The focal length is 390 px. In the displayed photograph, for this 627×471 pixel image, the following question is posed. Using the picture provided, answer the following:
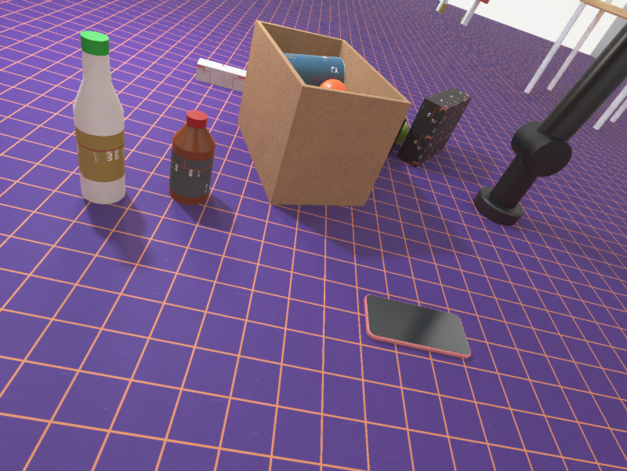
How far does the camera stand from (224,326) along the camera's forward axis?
494 mm

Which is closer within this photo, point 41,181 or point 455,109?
point 41,181

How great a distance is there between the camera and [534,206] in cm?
103.7

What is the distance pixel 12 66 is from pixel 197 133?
1.762ft

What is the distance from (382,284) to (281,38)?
53.8 centimetres

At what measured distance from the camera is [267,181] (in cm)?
72.2

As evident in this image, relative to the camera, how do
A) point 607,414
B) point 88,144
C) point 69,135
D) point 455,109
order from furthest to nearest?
point 455,109 → point 69,135 → point 607,414 → point 88,144

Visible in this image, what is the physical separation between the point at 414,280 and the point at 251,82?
1.653 feet

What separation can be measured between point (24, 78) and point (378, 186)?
0.755m

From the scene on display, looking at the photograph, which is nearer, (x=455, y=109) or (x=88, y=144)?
(x=88, y=144)

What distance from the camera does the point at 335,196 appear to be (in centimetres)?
75.2

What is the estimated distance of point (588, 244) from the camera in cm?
95.9

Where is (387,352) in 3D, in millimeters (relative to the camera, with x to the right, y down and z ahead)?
(101, 160, 537)

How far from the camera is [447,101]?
949mm

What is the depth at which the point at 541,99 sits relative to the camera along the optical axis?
2065 mm

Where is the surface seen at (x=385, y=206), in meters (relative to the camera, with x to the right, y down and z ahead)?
(0.149, -0.061, 0.821)

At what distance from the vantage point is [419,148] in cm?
97.4
